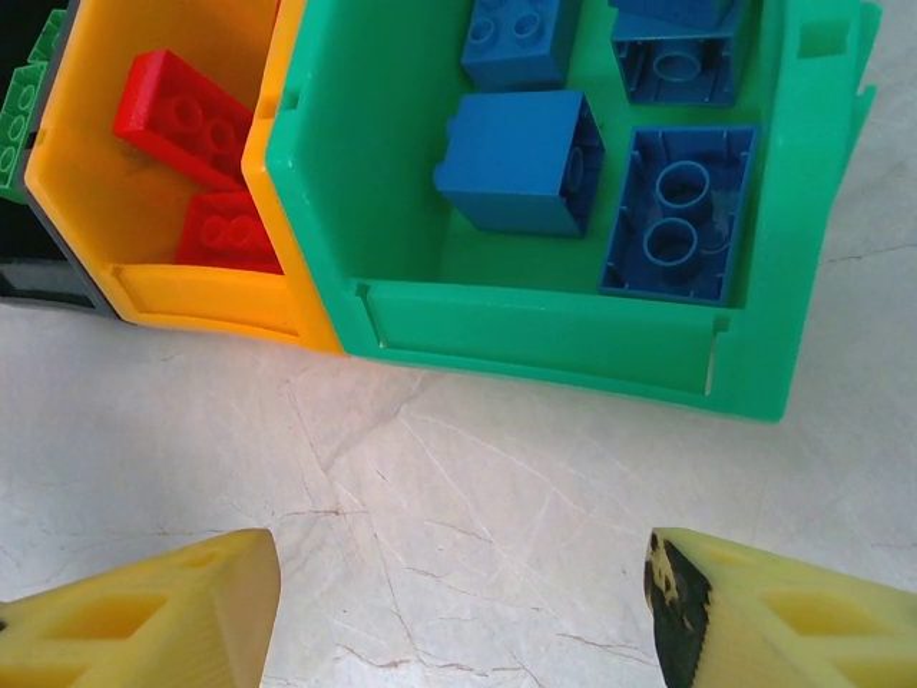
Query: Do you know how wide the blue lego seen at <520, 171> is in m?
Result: 0.048 metres
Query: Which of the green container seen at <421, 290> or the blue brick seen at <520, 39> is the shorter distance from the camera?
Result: The green container
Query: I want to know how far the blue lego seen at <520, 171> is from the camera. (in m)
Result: 0.158 metres
